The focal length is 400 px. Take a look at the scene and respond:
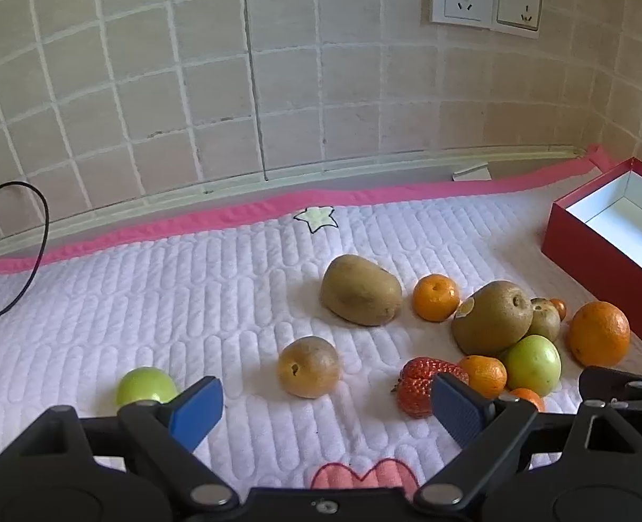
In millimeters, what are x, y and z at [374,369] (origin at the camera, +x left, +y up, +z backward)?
(-42, -83, -295)

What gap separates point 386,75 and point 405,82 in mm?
28

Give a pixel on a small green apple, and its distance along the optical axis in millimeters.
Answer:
(145, 385), 249 millimeters

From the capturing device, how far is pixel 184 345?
0.318 m

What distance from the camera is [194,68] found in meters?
0.394

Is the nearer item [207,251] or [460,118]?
[207,251]

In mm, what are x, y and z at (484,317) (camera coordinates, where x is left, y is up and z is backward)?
(-121, -41, -272)

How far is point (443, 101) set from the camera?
472mm

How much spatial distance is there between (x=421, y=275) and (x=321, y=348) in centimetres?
14.9

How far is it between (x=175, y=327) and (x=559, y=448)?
1.042ft

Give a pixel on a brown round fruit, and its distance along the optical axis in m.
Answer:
(308, 366), 0.263 m

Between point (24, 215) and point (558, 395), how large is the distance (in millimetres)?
645

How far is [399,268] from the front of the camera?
382 mm

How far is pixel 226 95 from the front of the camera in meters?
0.423

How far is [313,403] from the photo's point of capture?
0.901 ft

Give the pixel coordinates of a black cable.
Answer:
[46, 223]

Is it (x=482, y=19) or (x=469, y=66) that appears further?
(x=469, y=66)

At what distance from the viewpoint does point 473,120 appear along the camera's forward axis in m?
0.494

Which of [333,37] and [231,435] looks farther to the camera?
[333,37]

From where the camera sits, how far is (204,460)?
24.1 centimetres
